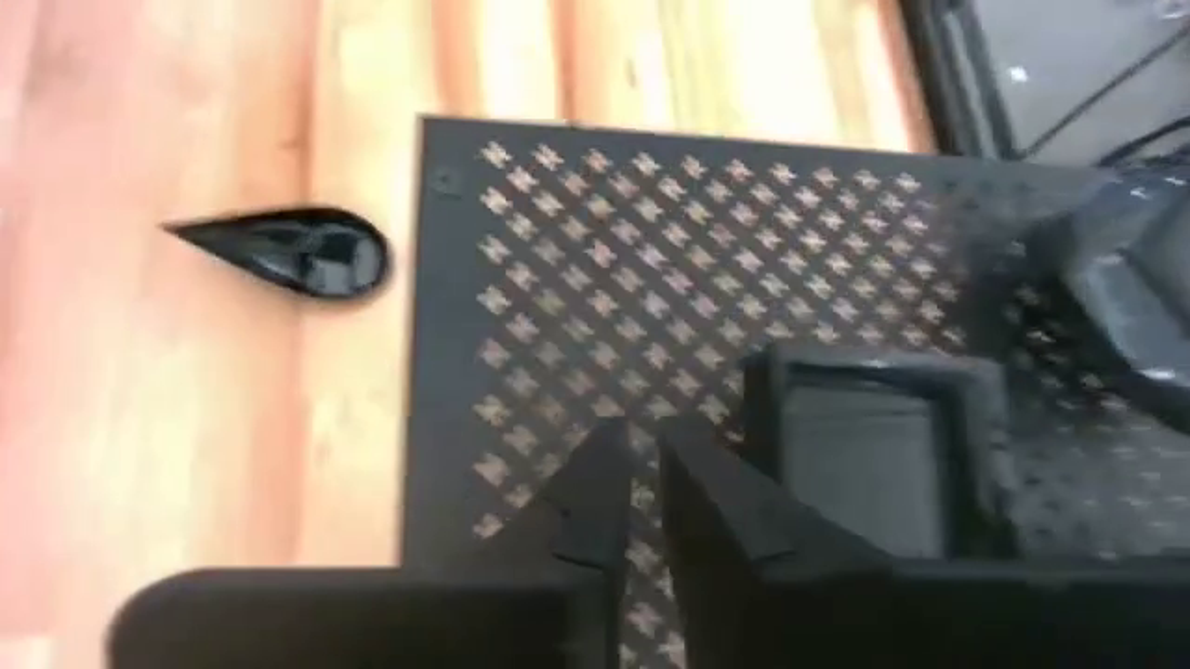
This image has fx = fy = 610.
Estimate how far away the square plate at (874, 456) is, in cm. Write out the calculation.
Real size ≈ 6.6 cm
Edge pixels: (747, 443), (1007, 459)
Apparent size = √((1007 - 747)² + (459 - 443)²) = 260 px
Depth = focal length · real size / apparent size = 610 · 6.6 / 260 = 15.5 cm
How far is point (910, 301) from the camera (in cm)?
19.8
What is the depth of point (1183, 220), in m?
0.189
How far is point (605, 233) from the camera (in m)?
0.185
